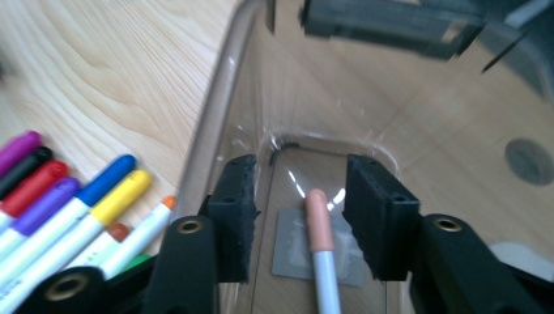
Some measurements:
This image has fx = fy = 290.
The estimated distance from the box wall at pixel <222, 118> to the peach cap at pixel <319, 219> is 132 mm.
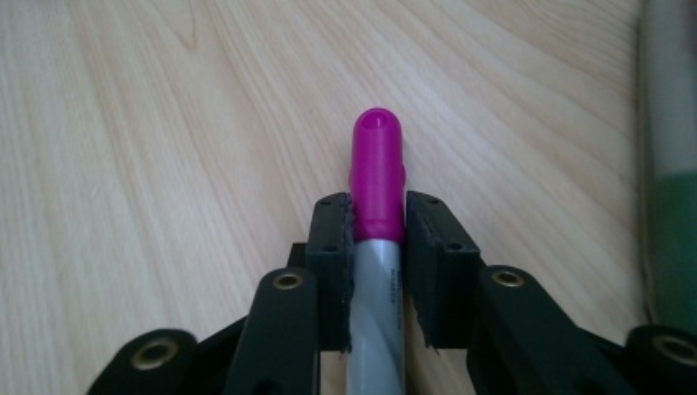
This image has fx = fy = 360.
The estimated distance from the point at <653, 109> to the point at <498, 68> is 53 mm.
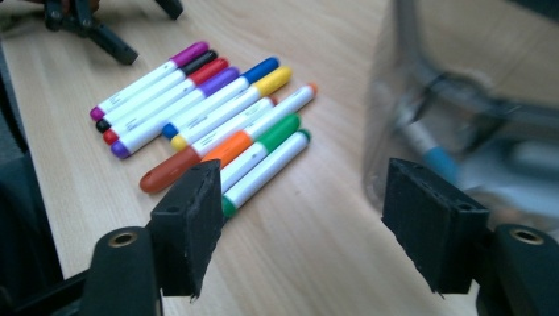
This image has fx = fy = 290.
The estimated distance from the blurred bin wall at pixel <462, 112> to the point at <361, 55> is 244 mm.
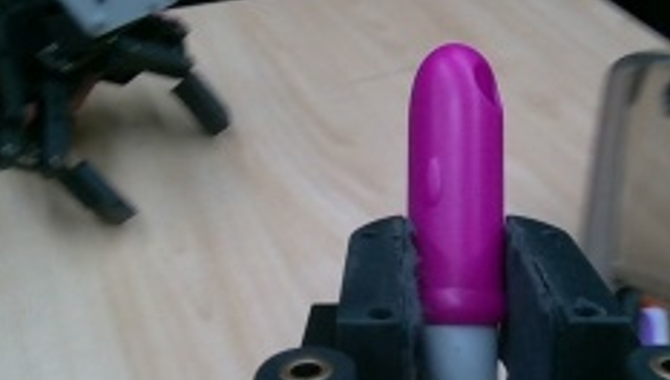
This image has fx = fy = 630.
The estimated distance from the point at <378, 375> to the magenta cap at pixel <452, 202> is 35 mm.
